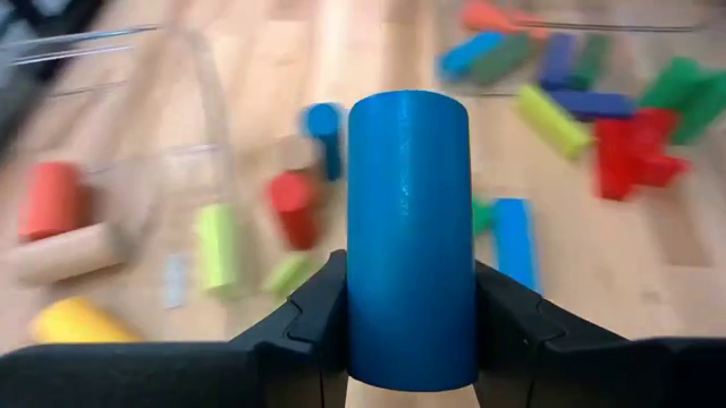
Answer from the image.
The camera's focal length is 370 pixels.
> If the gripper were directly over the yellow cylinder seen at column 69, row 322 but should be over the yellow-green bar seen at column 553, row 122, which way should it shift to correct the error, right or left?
right
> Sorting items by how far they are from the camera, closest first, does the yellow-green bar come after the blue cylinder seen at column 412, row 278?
yes
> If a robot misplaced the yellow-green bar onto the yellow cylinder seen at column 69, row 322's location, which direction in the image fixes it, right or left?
right
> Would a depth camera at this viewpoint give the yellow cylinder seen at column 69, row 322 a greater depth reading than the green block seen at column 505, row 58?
no
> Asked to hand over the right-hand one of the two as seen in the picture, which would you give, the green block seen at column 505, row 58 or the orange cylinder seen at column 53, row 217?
the green block
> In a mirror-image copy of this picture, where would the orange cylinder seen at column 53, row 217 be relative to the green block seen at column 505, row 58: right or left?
right
